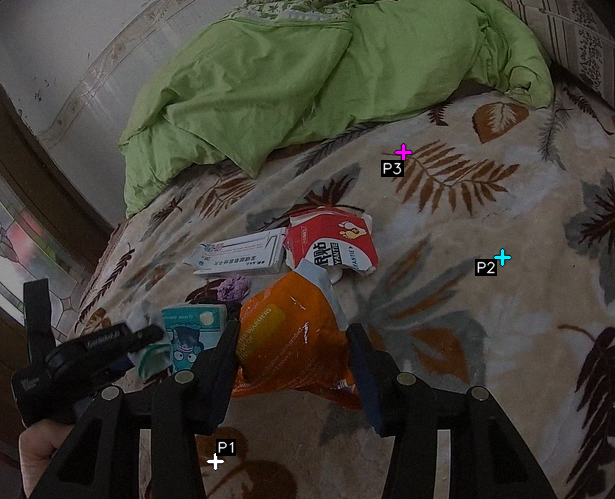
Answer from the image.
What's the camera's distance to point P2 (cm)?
Close to 16.4 cm.
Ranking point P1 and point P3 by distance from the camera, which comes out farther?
Looks like point P3.
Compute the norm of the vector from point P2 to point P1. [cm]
Close to 27.3 cm.
